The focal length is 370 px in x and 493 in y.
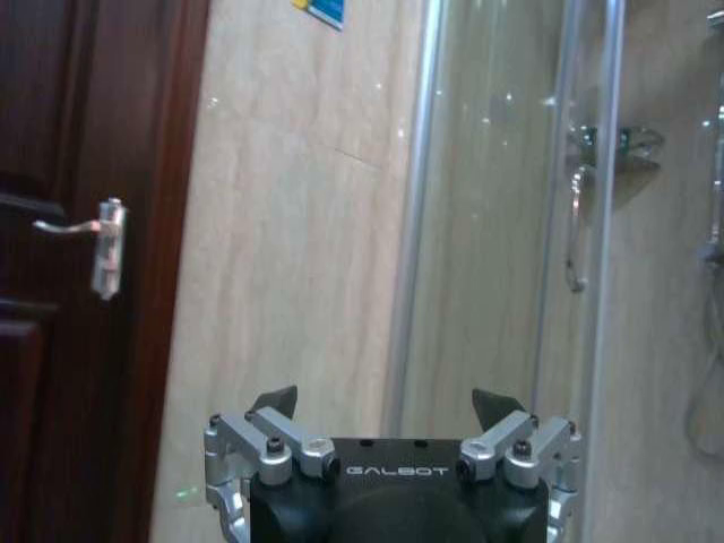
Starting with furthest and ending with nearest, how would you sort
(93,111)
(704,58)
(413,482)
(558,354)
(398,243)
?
(704,58) → (398,243) → (93,111) → (558,354) → (413,482)

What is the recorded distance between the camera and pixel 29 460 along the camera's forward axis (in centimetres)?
64.6

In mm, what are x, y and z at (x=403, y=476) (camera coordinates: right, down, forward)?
(13, 52, 127)

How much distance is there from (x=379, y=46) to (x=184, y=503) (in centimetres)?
83.4

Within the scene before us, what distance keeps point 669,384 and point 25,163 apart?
1579mm

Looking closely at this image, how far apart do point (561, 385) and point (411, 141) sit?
541mm

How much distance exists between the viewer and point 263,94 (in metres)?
0.74

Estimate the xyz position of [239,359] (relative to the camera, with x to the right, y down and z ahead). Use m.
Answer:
(-0.251, 0.123, 0.725)

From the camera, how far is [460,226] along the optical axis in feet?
2.61

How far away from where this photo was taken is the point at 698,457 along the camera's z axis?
0.99 m

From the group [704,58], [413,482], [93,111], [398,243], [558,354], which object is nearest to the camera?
[413,482]

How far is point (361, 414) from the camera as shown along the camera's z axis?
0.86m

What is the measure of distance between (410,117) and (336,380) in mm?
512

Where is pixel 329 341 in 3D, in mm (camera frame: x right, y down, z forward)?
(-82, 108, 819)

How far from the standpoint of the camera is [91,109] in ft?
2.20

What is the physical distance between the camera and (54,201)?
2.133ft

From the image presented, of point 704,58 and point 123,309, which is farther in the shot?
point 704,58

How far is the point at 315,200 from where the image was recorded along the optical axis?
795 mm

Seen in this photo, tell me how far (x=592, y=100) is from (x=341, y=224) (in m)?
0.50

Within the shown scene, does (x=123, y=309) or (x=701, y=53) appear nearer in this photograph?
(x=123, y=309)

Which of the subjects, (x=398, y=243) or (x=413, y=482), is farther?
(x=398, y=243)

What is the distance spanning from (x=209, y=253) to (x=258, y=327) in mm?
142

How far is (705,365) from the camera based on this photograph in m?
1.01
